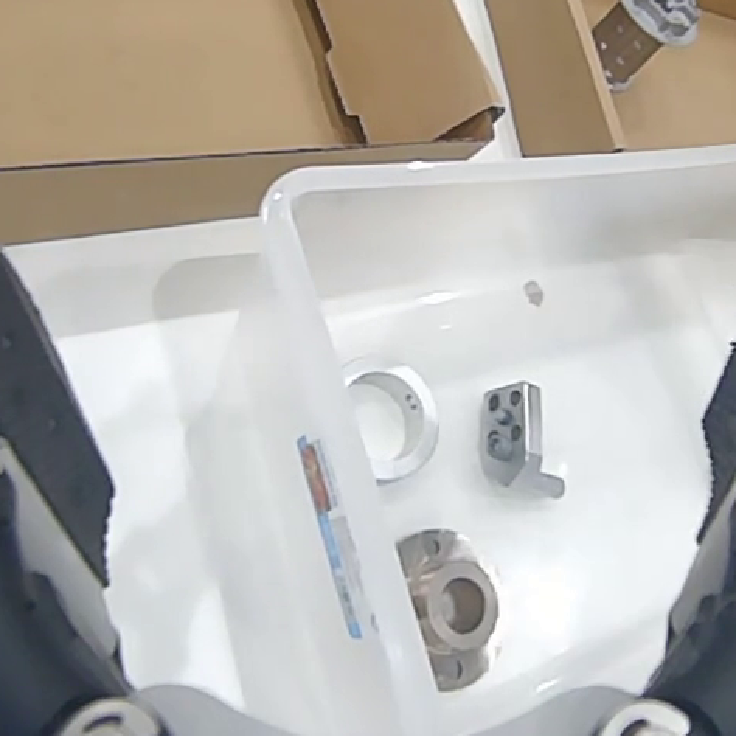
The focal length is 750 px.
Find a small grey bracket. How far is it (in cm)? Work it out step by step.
Position in the image: (513, 409)
Endpoints: (500, 386), (528, 492)
Size in the image = √((528 - 500)² + (492 - 386)²) = 110 px
Physical size ≈ 4.5 cm
Depth = focal length × physical size / size in the image = 750 × 4.5 / 110 = 30.7 cm
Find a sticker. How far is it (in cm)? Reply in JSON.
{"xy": [347, 569], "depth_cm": 19.8}
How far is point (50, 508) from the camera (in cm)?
8.9
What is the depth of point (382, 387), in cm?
31.4
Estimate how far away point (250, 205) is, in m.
0.314
